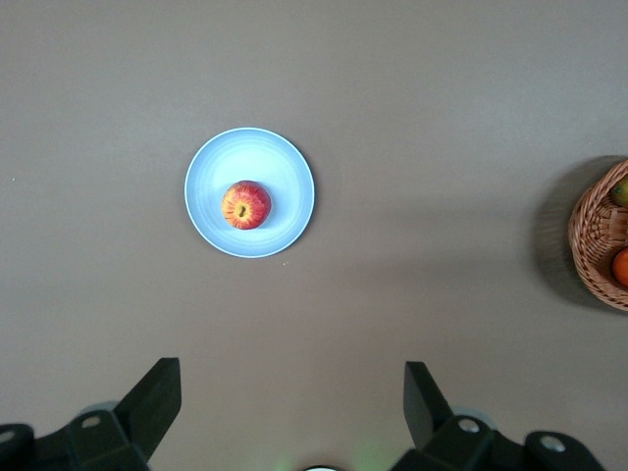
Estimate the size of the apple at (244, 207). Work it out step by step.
Real span ≈ 7.2 cm
Edge pixels: (235, 227), (257, 183)
Span in the image = √((257 - 235)² + (227 - 183)²) = 49 px
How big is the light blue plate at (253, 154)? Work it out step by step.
Real span ≈ 20.1 cm
Edge pixels: (184, 192), (314, 192)
Span in the image = 314 - 184 = 130 px
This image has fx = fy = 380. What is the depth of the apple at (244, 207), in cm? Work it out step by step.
Distance from the camera = focal length × real span / span in the image = 380 × 7.2 / 49 = 55.8 cm
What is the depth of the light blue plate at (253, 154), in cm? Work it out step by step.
Distance from the camera = focal length × real span / span in the image = 380 × 20.1 / 130 = 58.8 cm
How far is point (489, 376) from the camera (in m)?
0.659
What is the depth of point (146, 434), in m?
0.122
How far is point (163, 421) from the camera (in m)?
0.135
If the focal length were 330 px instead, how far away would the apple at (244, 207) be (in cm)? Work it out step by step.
Distance from the camera = focal length × real span / span in the image = 330 × 7.2 / 49 = 48.5 cm
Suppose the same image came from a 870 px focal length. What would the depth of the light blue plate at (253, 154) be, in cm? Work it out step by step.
Distance from the camera = focal length × real span / span in the image = 870 × 20.1 / 130 = 134.5 cm
